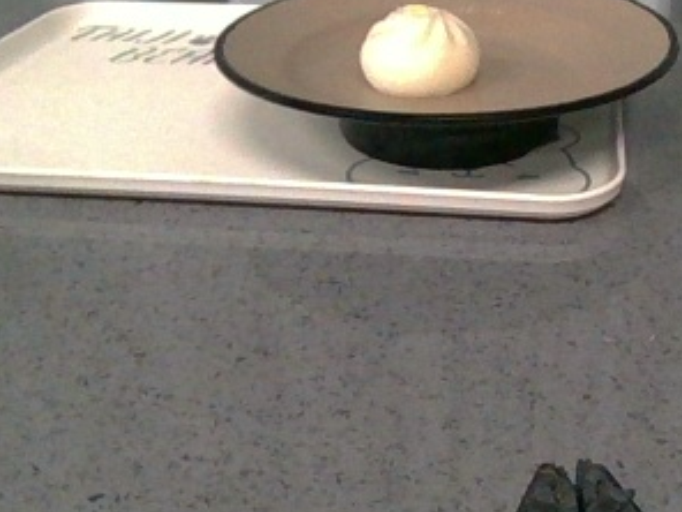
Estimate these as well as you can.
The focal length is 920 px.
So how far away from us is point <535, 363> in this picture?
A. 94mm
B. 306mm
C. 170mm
B. 306mm

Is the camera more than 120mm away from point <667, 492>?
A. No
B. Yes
B. Yes

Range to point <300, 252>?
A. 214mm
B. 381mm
B. 381mm

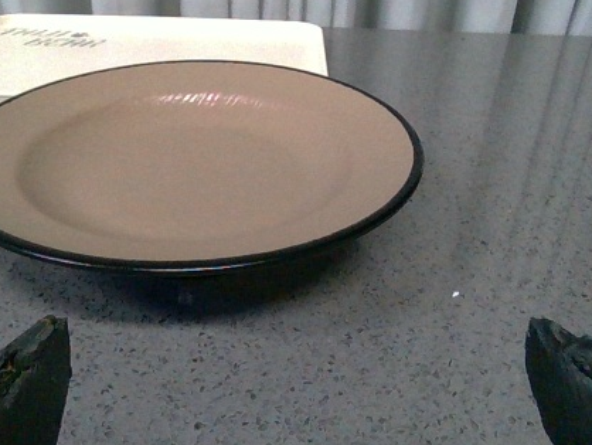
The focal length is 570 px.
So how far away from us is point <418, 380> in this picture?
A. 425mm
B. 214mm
B. 214mm

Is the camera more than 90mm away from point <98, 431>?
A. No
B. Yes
B. Yes

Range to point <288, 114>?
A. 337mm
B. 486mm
A. 337mm

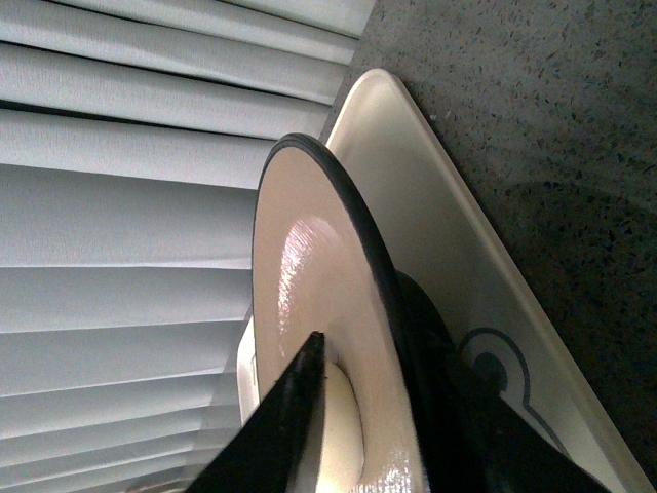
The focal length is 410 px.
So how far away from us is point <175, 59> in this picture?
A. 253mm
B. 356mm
A. 253mm

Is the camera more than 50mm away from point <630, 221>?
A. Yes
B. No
A. Yes

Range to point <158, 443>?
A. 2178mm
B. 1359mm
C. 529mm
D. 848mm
D. 848mm

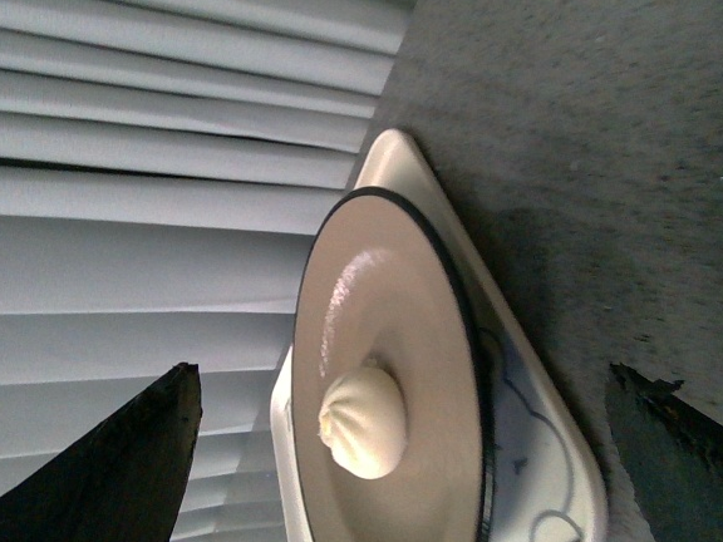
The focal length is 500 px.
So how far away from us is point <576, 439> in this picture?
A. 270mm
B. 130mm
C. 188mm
C. 188mm

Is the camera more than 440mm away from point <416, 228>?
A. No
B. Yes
A. No

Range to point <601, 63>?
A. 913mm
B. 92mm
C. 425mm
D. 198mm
D. 198mm

